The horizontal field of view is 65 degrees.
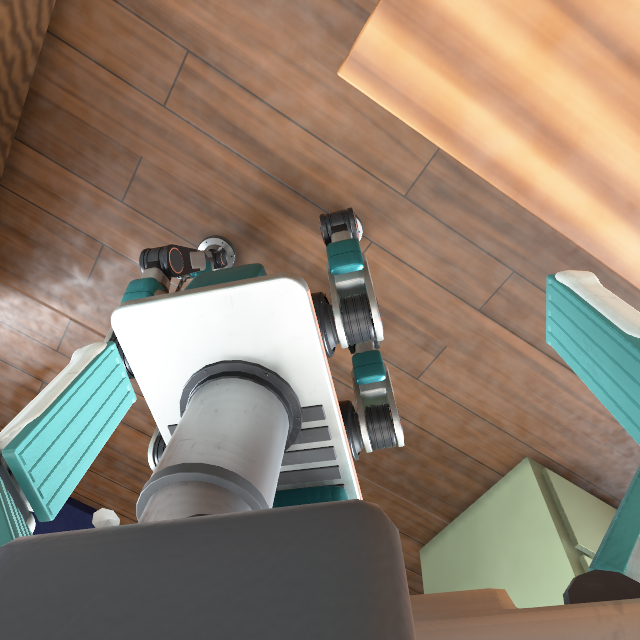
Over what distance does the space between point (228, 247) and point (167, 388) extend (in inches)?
21.15

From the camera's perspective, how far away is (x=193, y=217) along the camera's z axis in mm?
1245

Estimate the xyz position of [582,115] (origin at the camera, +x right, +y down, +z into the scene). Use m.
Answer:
(0.183, -0.143, 0.352)

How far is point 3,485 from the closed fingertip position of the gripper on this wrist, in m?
0.099

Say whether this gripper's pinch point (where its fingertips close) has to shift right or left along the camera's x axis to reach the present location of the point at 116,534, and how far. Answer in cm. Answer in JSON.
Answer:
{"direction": "left", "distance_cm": 1.7}

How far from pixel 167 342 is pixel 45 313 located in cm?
84.6

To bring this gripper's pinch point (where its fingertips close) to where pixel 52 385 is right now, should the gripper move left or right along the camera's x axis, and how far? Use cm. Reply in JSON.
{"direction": "left", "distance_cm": 8.2}

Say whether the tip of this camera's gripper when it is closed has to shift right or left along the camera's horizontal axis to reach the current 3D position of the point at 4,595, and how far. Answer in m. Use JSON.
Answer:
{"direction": "left", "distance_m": 0.023}

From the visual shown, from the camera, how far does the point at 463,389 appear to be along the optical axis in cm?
141.0

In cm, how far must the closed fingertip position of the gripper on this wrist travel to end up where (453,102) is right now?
25.9

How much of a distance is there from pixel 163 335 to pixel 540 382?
105.5cm

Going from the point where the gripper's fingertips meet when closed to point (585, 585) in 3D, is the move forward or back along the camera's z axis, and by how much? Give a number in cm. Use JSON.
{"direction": "back", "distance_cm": 12.0}

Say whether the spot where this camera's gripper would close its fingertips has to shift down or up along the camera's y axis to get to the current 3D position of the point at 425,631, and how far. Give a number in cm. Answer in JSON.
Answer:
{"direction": "down", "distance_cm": 2.3}

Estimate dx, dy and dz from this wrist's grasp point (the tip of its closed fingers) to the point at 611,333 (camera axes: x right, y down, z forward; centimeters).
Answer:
(6.9, -0.3, -4.9)

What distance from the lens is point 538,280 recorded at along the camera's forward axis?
1.246m

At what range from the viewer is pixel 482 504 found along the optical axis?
1559 millimetres

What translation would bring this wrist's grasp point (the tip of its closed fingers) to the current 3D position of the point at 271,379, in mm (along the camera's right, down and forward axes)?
(-75, 83, 587)

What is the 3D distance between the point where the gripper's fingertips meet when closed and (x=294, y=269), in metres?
1.124

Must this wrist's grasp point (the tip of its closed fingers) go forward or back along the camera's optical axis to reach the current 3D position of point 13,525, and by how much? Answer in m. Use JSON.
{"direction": "back", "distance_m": 0.072}

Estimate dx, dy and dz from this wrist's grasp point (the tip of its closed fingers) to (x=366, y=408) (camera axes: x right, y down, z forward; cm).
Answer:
(8.1, 15.3, 73.6)
